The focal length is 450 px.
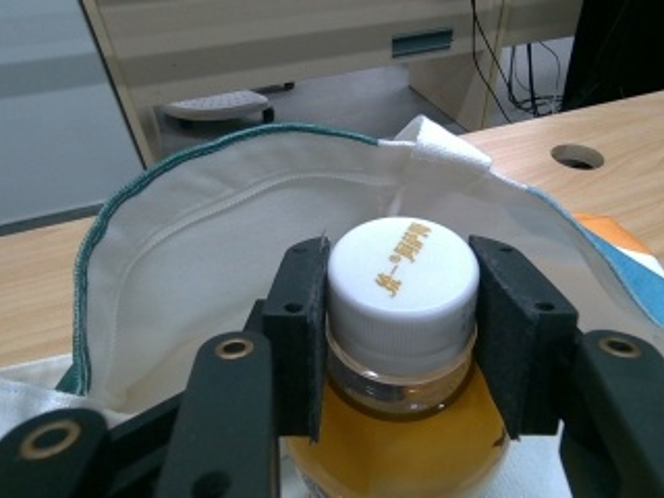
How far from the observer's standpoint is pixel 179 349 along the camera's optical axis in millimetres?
187

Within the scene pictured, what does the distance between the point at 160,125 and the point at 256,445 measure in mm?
1984

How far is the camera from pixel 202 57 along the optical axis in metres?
1.24

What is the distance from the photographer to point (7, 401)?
119mm

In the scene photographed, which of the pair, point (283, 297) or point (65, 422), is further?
point (283, 297)

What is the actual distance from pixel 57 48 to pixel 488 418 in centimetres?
131.1

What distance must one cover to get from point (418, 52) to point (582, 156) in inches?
44.97

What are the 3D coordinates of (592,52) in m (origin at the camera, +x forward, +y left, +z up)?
(1.269, -0.758, 0.571)

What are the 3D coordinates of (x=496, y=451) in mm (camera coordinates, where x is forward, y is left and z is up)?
(93, -35, -42)

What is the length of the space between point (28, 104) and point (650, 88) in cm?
175.9

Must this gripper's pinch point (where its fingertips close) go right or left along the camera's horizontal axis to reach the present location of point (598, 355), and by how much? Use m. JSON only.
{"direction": "right", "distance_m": 0.024}

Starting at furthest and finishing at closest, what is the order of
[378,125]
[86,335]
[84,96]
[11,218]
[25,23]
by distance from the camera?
[378,125]
[11,218]
[84,96]
[25,23]
[86,335]

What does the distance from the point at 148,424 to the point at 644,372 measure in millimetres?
71

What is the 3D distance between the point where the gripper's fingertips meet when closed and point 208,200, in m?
0.07

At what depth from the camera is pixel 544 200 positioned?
0.13 m

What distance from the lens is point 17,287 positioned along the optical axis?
333 mm

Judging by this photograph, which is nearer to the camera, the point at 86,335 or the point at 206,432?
the point at 206,432

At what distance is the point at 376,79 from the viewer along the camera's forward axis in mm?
2163

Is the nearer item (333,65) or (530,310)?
(530,310)

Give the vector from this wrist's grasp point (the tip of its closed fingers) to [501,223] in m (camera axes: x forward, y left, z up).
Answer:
(0.041, -0.044, 0.017)

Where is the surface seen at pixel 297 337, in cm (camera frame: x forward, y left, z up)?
(7.4, 0.6, -1.4)

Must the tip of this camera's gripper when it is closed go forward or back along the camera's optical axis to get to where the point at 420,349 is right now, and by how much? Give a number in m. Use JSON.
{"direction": "back", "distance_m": 0.030}

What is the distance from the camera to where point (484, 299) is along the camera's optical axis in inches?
3.49

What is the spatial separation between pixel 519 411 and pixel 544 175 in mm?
385

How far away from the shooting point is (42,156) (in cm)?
122.2

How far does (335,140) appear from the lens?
143 mm

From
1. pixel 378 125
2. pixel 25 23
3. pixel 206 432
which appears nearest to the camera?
pixel 206 432
